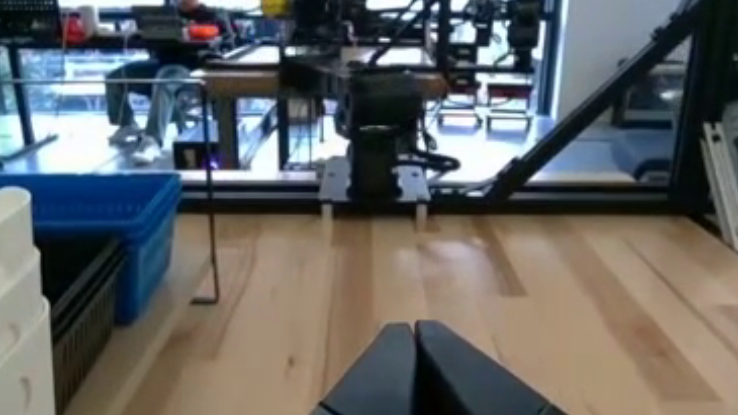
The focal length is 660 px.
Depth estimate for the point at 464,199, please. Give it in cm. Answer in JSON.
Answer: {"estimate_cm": 79}
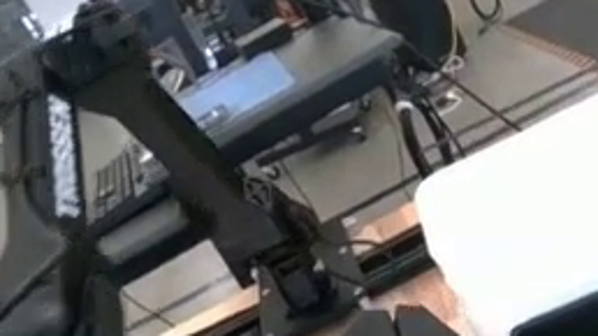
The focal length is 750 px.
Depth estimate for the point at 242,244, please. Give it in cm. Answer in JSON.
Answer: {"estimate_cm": 75}
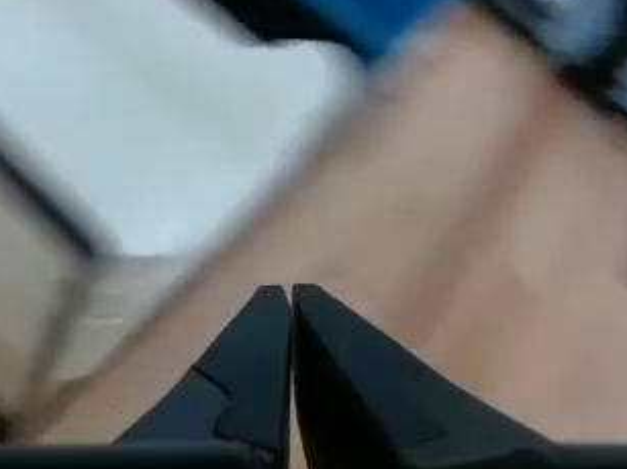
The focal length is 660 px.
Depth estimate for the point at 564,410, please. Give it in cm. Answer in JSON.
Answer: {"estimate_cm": 47}
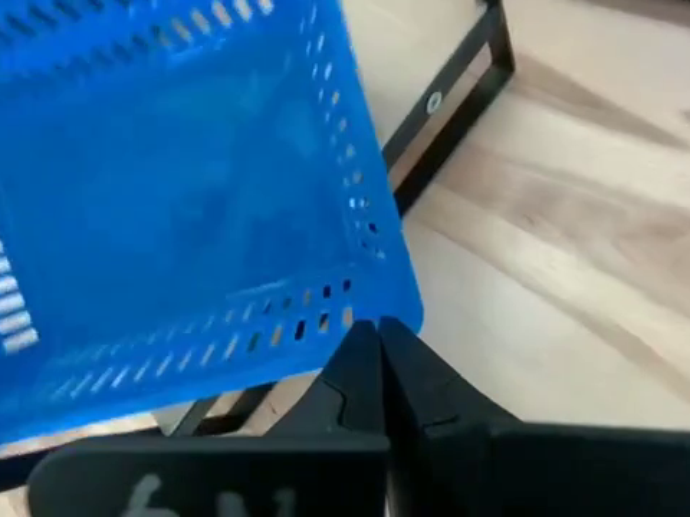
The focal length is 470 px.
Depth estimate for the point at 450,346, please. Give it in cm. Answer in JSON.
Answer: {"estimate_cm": 18}
